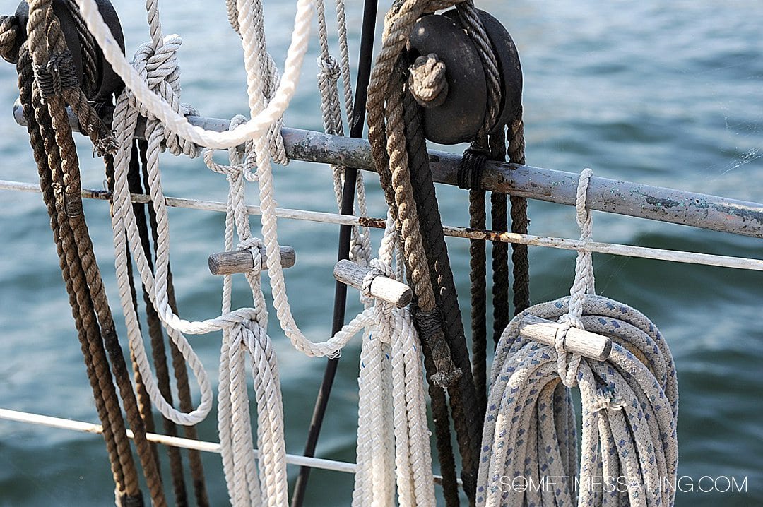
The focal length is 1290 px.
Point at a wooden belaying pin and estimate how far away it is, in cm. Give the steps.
Position in the image: (571, 341)
Endpoints: (520, 323), (611, 351)
Apparent size = √((611 - 520)² + (351 - 323)²) = 95 px
Physical size ≈ 11.6 cm
Distance from the camera = focal length × physical size / apparent size = 1290 × 11.6 / 95 = 157.5 cm
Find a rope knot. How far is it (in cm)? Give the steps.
Position in the image: (164, 87)
Endpoints: (150, 43), (179, 154)
Apparent size = √((179 - 150)² + (154 - 43)²) = 115 px
Physical size ≈ 14.7 cm
Distance from the camera = focal length × physical size / apparent size = 1290 × 14.7 / 115 = 164.9 cm
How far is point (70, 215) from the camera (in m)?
1.678
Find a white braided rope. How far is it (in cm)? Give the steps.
Position in the image: (578, 285)
Endpoints: (566, 384), (589, 169)
Apparent size = √((589 - 566)² + (384 - 169)²) = 216 px
Physical size ≈ 26.6 cm
Distance from the camera = focal length × physical size / apparent size = 1290 × 26.6 / 216 = 158.9 cm
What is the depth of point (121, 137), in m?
1.669
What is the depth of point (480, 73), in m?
1.493
